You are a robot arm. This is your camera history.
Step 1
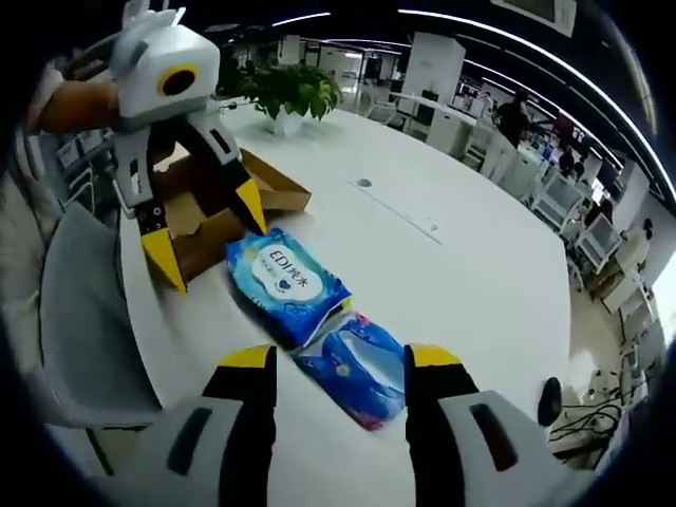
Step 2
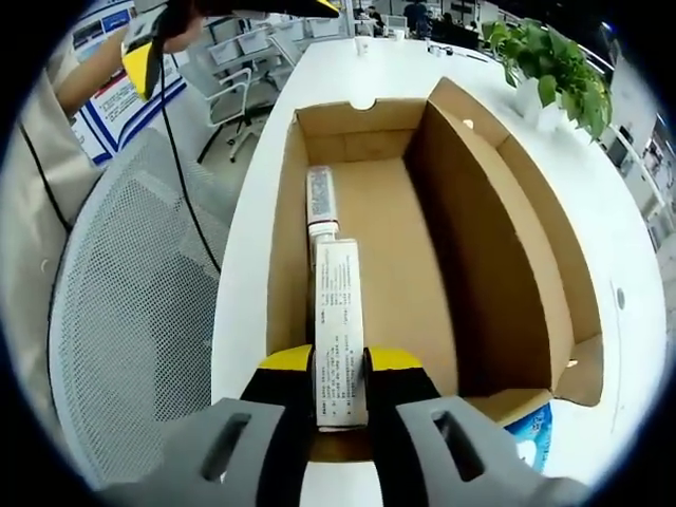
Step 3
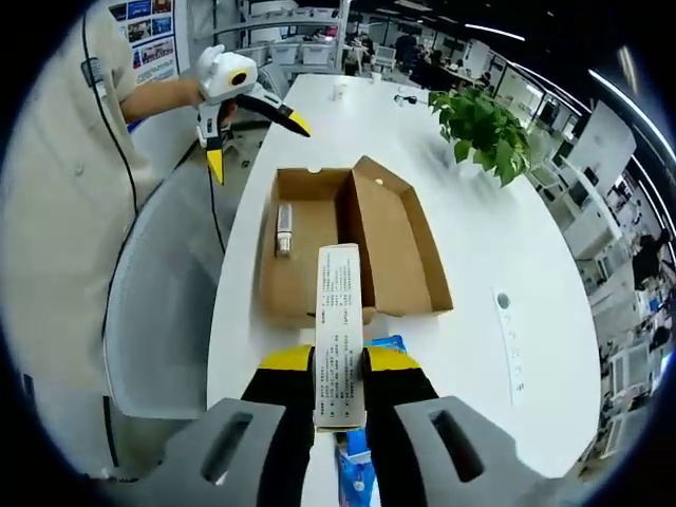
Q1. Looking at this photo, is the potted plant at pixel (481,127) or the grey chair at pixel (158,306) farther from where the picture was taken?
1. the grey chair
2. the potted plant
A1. 2. the potted plant

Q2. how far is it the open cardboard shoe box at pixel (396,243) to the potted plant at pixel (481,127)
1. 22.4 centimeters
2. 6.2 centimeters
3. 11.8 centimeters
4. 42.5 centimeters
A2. 4. 42.5 centimeters

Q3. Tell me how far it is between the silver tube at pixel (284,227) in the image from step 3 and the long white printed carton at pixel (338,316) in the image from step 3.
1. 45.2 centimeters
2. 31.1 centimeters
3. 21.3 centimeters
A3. 2. 31.1 centimeters

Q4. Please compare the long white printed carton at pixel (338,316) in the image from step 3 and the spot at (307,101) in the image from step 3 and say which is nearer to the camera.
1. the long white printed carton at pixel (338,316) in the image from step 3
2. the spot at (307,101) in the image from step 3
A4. 1. the long white printed carton at pixel (338,316) in the image from step 3

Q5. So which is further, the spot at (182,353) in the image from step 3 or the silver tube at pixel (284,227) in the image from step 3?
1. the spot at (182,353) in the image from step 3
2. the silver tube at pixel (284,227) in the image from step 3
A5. 2. the silver tube at pixel (284,227) in the image from step 3

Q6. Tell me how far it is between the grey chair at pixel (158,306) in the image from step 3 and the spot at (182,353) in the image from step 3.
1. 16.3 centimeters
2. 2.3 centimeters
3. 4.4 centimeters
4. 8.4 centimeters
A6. 4. 8.4 centimeters

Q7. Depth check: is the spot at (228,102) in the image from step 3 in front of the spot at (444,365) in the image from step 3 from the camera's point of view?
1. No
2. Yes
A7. 2. Yes

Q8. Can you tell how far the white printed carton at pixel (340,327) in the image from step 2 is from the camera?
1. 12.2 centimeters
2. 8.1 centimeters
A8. 1. 12.2 centimeters

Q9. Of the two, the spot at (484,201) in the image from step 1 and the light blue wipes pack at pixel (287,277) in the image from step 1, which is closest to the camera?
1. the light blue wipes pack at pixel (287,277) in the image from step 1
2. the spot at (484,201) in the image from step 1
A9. 1. the light blue wipes pack at pixel (287,277) in the image from step 1

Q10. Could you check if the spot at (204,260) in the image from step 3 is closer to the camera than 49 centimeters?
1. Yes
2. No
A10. 1. Yes

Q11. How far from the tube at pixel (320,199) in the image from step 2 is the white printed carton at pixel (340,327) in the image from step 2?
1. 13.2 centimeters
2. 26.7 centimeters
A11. 1. 13.2 centimeters

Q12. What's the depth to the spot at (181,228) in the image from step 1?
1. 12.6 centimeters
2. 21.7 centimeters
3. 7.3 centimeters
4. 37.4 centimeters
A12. 4. 37.4 centimeters

